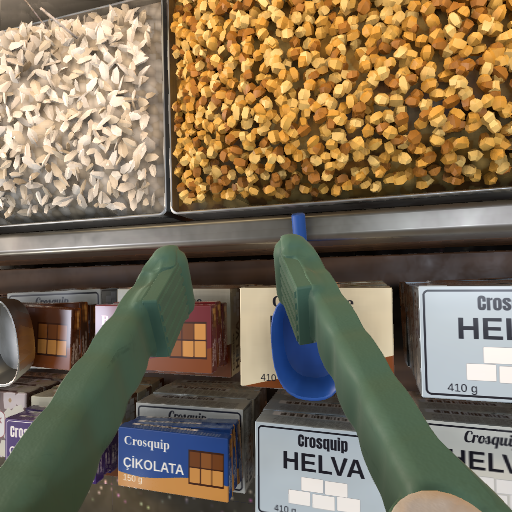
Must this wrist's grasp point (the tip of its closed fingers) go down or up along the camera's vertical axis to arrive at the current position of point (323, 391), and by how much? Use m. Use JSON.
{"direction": "down", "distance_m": 0.132}

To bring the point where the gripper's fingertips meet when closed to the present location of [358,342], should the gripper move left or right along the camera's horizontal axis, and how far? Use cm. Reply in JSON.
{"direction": "right", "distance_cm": 3.8}

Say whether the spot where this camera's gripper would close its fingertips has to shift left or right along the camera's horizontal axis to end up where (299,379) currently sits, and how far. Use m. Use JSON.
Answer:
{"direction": "right", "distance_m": 0.057}

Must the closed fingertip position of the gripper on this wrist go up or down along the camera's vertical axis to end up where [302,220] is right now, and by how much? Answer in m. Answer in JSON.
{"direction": "up", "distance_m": 0.042}

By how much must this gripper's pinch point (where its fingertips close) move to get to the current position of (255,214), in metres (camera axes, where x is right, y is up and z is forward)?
(0.009, 0.054, 0.264)

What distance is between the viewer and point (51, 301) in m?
0.590

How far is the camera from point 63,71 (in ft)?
1.403

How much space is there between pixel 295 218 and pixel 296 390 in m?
0.182

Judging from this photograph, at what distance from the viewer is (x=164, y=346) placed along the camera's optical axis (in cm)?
14.6

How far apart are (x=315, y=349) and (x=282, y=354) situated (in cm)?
3.6

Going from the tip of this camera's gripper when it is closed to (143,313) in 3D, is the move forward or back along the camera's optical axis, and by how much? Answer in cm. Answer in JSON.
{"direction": "back", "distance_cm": 3.8}

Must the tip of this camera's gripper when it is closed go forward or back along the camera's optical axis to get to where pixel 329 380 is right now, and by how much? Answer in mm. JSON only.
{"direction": "forward", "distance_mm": 242}

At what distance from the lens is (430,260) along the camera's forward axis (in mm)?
618

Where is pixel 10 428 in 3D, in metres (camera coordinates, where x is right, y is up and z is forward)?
(-0.366, -0.258, 0.591)

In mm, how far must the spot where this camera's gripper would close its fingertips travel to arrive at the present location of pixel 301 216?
206

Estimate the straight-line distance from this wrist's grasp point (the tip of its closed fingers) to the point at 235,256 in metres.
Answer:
1.014

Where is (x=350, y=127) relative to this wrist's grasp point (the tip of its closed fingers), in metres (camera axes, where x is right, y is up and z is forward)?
(0.091, 0.119, 0.164)

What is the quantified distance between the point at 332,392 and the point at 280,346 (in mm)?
70

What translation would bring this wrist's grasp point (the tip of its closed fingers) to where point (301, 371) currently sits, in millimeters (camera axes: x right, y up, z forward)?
(60, -119, 260)

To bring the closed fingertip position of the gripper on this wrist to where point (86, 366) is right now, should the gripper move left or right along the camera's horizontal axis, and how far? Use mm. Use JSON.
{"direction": "left", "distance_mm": 37}
